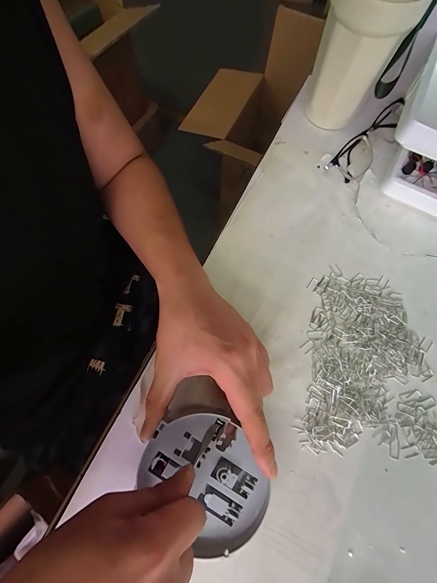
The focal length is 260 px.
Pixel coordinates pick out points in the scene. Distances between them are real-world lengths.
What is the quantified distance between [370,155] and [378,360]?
10.03 inches

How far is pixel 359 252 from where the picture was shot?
30.0 centimetres

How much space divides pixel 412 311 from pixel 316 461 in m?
0.18

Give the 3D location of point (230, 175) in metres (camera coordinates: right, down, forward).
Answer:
(0.038, -0.360, 0.813)

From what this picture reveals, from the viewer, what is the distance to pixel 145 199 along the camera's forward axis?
0.956 feet

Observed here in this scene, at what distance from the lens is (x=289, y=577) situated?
21.2 centimetres

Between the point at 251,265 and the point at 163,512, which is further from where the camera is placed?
the point at 251,265

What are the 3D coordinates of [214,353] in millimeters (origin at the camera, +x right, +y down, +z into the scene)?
(-3, 47, 200)

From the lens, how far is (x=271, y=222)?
12.31 inches

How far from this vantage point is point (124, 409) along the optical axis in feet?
0.80

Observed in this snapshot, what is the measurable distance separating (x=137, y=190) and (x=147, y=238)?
0.07 metres

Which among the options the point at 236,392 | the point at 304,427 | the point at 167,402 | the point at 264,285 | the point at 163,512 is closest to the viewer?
the point at 163,512

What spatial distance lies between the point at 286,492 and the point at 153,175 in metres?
0.36

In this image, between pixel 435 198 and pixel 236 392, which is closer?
pixel 236 392

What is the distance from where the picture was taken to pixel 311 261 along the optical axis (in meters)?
0.30

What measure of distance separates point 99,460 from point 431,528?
0.952 ft

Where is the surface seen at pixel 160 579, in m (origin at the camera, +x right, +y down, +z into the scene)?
(-0.029, 0.143, 0.130)

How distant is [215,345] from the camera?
0.20 meters

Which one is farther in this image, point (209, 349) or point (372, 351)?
point (372, 351)

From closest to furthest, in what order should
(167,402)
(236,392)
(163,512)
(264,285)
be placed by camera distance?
1. (163,512)
2. (236,392)
3. (167,402)
4. (264,285)

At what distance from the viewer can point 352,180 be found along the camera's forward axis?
325 mm

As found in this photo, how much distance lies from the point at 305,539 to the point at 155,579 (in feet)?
0.51

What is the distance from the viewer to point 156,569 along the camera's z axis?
0.13 metres
